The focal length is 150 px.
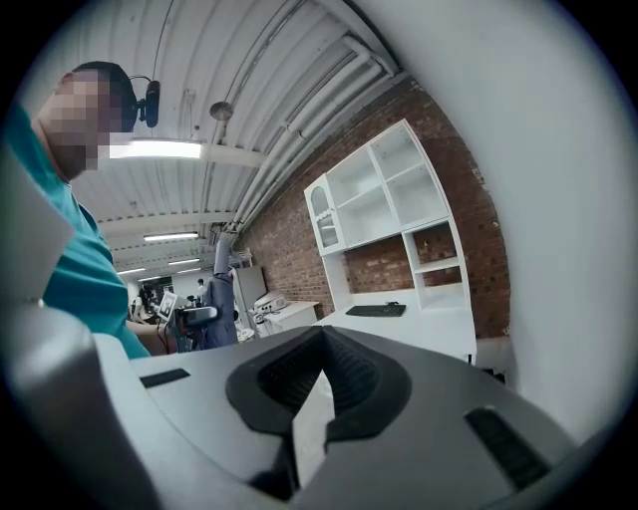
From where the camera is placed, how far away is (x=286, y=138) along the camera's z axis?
1269 millimetres

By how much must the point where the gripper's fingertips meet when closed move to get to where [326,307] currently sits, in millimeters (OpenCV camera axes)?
(71, 594, 1718)

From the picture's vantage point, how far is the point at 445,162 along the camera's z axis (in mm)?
762

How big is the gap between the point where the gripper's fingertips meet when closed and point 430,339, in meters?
0.707

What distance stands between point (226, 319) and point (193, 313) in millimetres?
72

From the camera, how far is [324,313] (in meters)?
1.863

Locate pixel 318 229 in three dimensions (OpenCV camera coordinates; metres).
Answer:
(-0.024, -0.221, 1.269)

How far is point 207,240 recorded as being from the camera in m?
3.955

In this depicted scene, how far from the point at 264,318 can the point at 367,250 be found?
140.4cm

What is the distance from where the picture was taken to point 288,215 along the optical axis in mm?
2105

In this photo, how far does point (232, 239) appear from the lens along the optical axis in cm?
392.1

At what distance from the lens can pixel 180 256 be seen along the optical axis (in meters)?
3.887

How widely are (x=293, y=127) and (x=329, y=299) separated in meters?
1.873

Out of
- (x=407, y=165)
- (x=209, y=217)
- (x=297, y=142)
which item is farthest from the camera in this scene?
(x=209, y=217)

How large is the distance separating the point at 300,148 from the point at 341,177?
711 millimetres

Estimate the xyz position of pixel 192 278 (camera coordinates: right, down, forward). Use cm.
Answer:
(-450.9, 80.6, 433.4)

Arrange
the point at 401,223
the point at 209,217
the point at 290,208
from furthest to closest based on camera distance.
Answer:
the point at 209,217 → the point at 290,208 → the point at 401,223

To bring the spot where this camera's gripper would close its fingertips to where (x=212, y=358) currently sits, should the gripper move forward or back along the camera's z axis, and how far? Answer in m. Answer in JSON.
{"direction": "back", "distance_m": 0.052}

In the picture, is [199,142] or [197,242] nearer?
[199,142]

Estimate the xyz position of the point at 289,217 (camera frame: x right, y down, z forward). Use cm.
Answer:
(-45.4, -54.1, 209.3)

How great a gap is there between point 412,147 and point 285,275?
7.366 ft

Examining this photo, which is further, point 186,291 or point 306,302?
point 186,291

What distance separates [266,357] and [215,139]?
87.78 inches

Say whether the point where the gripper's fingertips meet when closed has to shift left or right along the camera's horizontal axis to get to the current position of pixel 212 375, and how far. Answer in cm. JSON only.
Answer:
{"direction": "left", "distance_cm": 3.7}

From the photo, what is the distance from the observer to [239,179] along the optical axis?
2.182 meters

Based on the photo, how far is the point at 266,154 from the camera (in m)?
1.831
